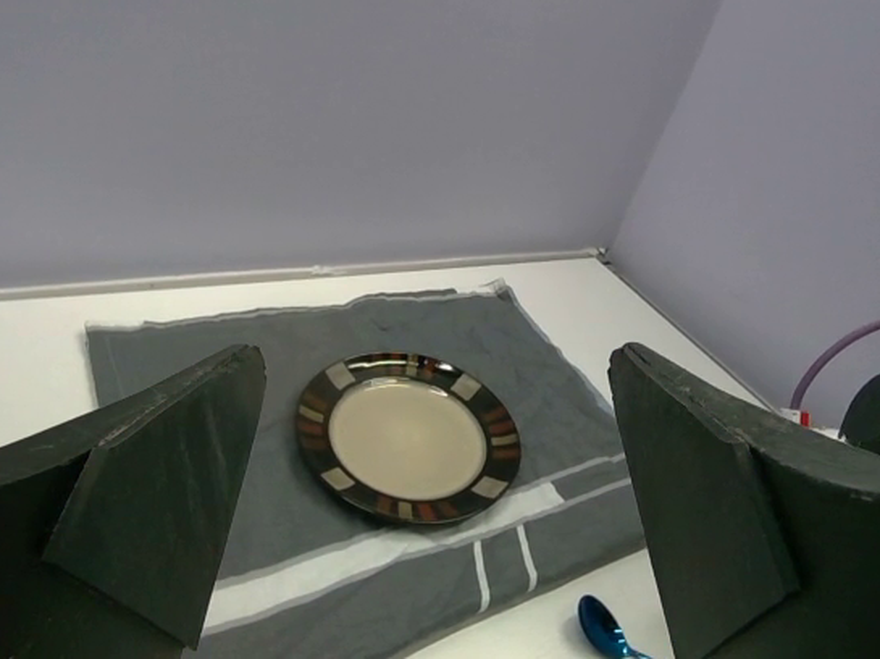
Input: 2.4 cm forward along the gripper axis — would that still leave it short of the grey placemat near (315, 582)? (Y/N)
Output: Y
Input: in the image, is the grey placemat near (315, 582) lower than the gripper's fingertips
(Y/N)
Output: Y
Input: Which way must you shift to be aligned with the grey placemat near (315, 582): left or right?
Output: left
